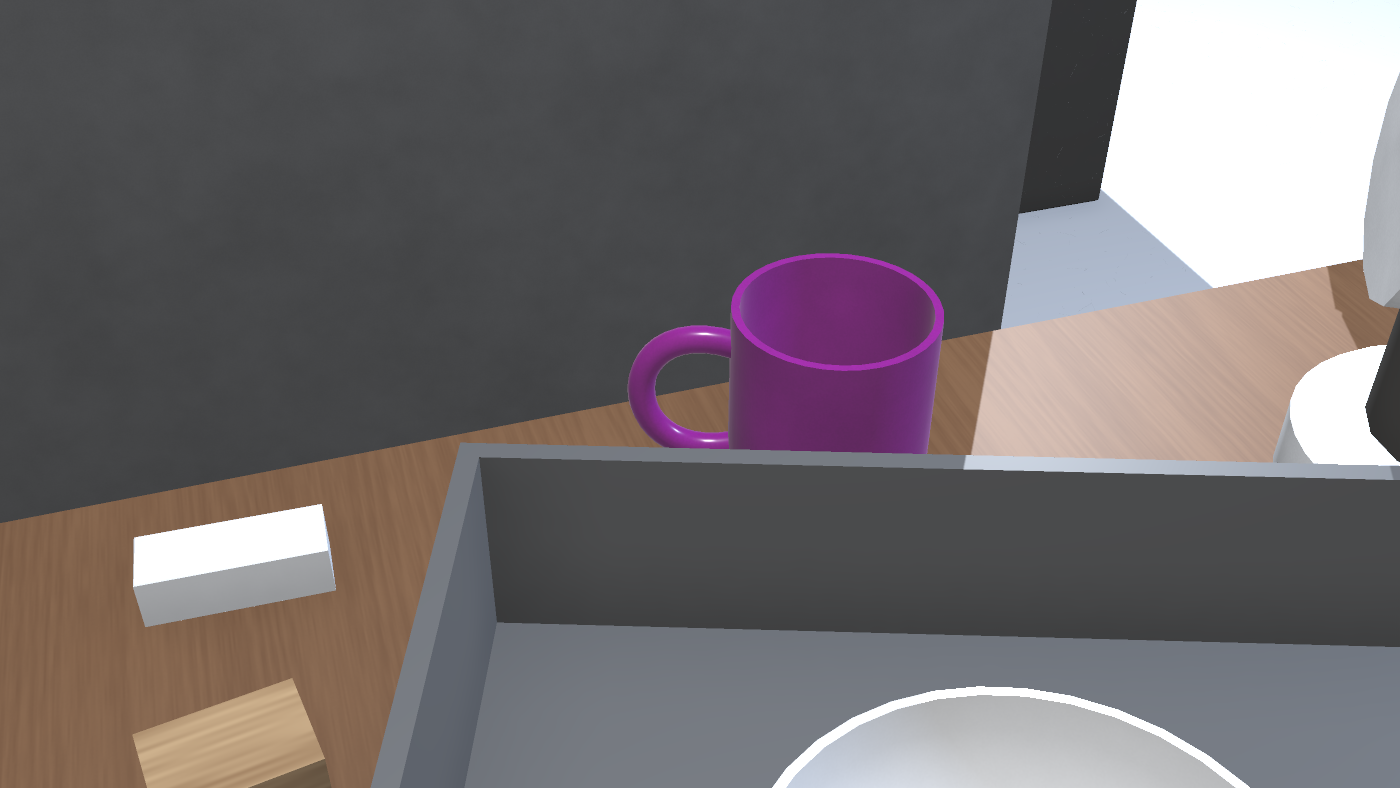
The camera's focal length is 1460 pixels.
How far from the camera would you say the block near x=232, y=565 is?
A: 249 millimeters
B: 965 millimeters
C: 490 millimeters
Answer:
C
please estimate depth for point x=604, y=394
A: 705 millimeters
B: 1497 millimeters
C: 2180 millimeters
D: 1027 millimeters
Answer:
D
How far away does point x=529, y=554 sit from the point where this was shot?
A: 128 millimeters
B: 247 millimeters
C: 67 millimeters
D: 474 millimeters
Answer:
D
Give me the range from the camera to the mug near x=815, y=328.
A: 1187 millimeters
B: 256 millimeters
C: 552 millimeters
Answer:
C
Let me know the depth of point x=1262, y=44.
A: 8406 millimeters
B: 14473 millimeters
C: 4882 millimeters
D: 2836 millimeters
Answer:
D
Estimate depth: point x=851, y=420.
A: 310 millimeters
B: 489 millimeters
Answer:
B
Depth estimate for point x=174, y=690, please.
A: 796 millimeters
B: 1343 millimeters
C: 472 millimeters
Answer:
C
